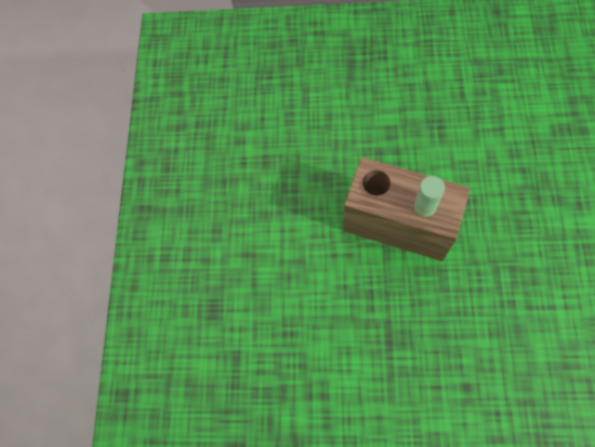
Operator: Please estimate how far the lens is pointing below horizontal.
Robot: 69 deg
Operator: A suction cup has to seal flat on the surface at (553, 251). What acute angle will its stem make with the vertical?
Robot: 0 deg
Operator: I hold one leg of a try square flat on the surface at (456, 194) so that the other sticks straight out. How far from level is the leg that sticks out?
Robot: 90 deg
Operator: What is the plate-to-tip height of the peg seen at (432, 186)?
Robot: 3 centimetres
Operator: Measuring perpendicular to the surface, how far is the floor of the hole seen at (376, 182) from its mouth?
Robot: 3 centimetres
